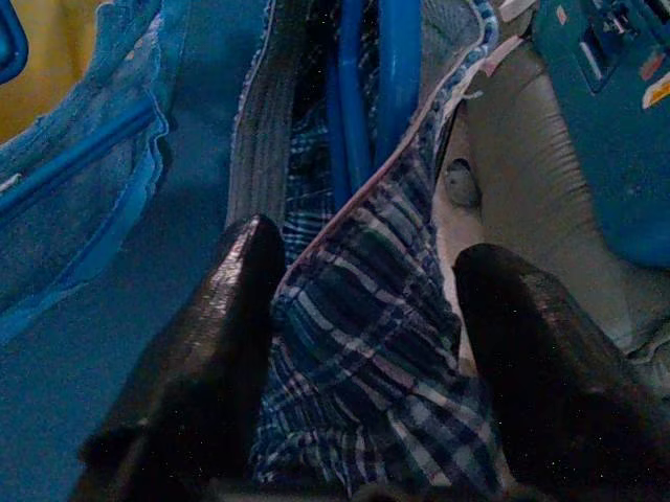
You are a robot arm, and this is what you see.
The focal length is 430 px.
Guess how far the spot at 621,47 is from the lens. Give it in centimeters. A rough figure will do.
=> The spot at 621,47 sits about 51 centimeters away.
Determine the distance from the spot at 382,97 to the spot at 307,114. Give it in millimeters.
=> 68 millimeters or so.
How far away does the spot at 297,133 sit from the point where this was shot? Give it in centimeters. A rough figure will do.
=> I'd say 15 centimeters.
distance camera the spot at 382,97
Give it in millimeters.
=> Close to 93 millimeters.
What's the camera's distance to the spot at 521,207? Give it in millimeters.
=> Estimated at 669 millimeters.
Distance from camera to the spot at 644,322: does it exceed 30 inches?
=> no
